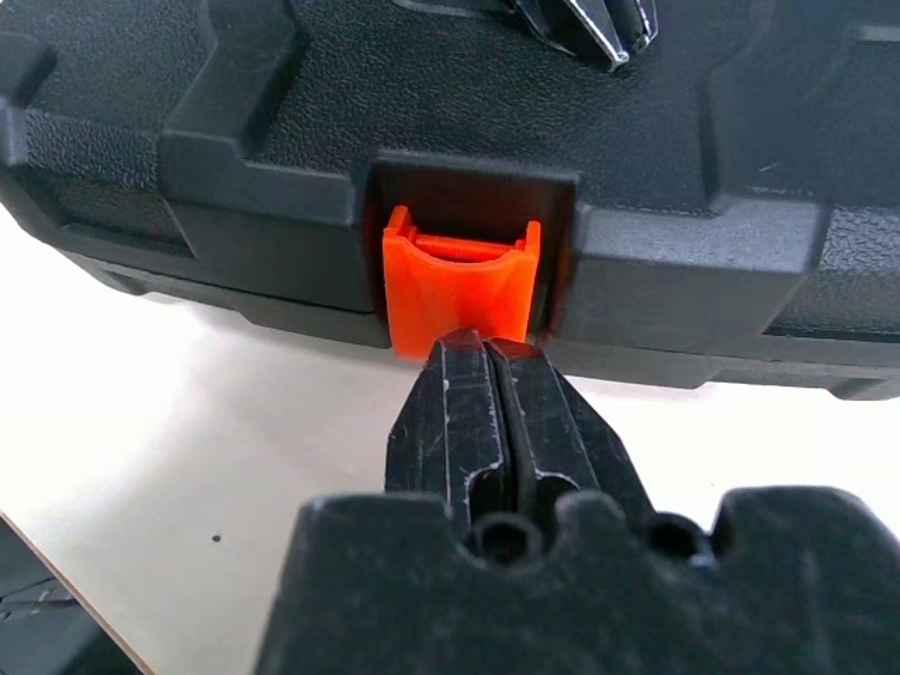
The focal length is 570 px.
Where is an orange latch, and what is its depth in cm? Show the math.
Location: (460, 288)
Edge pixels: (384, 280), (531, 296)
Size in pixels = √((531 - 384)² + (296 - 280)²) = 148 px
Physical size ≈ 2.6 cm
Distance from the camera = focal length × physical size / size in pixels = 570 × 2.6 / 148 = 10.0 cm
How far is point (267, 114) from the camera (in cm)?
9.8
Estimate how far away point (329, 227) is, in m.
0.094
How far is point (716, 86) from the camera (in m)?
0.098
